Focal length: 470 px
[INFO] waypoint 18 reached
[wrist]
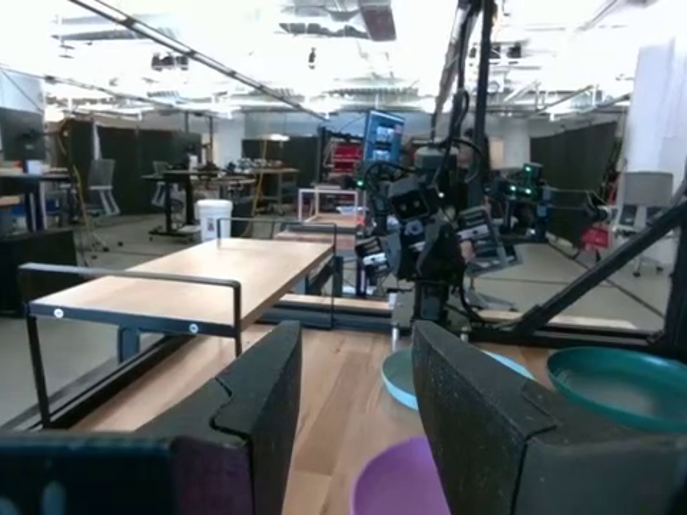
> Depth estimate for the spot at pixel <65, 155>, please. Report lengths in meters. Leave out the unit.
4.51
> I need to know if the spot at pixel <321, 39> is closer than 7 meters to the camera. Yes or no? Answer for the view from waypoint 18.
yes
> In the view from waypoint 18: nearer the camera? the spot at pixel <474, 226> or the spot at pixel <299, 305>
spot at pixel <474, 226>
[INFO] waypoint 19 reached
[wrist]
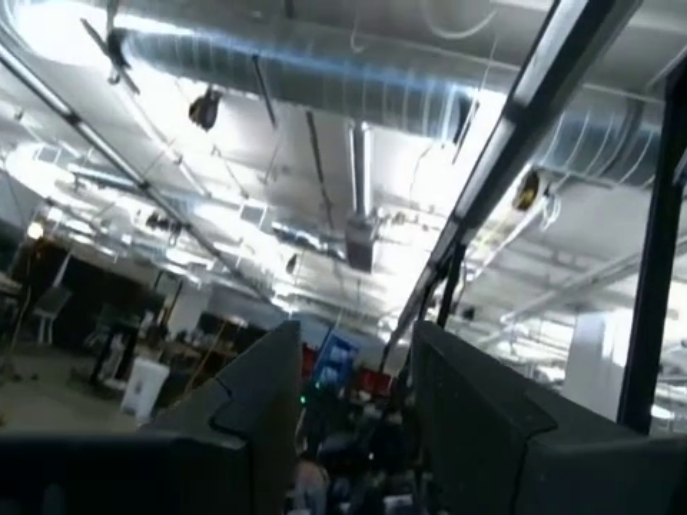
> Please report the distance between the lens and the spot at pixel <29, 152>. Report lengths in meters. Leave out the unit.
4.81
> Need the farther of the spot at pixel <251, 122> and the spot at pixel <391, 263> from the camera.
spot at pixel <391, 263>
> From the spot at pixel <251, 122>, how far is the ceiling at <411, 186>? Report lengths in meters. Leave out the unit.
1.44
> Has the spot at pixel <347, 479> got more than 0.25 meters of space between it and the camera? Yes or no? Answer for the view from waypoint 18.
yes
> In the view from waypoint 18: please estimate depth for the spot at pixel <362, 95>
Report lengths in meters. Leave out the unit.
5.22
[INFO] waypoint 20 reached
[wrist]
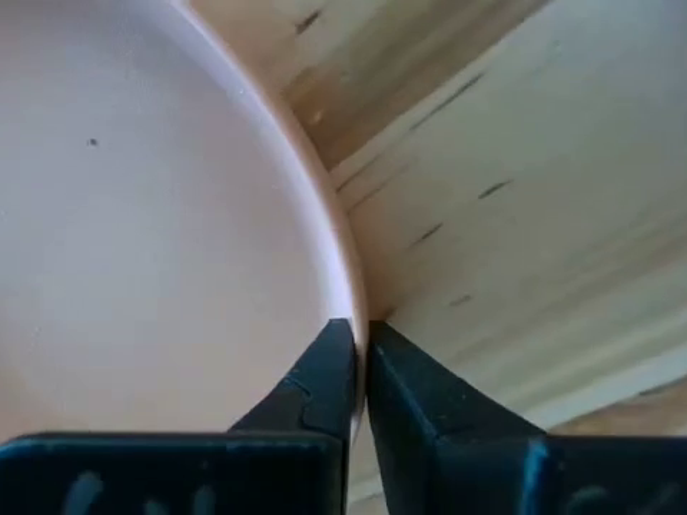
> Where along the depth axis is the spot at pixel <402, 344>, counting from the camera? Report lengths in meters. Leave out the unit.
0.09
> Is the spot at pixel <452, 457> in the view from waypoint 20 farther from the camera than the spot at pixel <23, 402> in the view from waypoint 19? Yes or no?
no
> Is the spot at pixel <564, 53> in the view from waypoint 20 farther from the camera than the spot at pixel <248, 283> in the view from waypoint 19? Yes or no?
no
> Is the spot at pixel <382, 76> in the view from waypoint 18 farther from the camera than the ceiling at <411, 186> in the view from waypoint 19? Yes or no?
yes
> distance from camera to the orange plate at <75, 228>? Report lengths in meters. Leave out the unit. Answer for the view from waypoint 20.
0.12
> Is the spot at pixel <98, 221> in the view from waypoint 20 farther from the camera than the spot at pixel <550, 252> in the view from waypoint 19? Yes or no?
no
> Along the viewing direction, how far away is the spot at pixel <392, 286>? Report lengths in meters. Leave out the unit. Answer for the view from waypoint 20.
0.11
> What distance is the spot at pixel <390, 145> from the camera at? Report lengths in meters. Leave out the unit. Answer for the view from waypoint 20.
0.10
